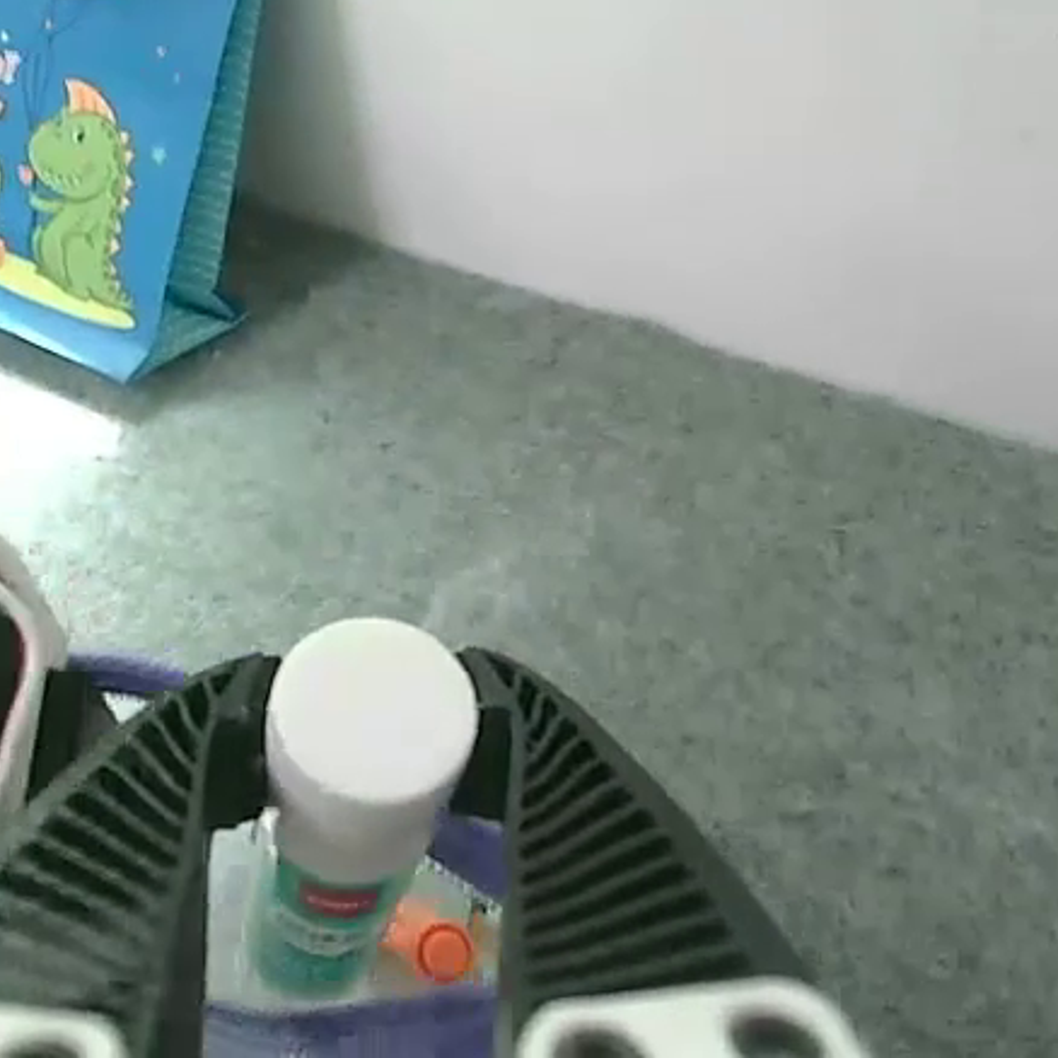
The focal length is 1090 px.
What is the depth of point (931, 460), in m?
0.431
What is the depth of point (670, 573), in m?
0.412
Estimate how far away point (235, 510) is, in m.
0.475
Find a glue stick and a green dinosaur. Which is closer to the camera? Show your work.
Glue stick: pixel (373, 706), depth: about 11.4 cm
Green dinosaur: pixel (83, 153), depth: about 57.2 cm
Depths: 11.4 < 57.2
Closer: glue stick
